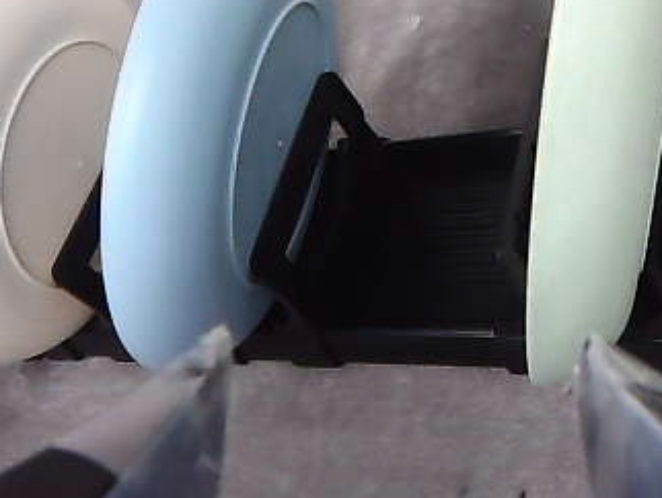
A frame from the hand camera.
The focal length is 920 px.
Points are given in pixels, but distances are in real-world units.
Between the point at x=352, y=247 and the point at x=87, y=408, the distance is 0.168 metres.
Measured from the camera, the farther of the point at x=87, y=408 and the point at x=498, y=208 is the point at x=87, y=408.
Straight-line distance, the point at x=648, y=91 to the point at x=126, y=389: 0.341 metres.
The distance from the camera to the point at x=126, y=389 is 0.487 metres.
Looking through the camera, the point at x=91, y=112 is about 0.454 metres away.
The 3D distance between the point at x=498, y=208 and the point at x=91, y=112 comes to 0.201 metres.
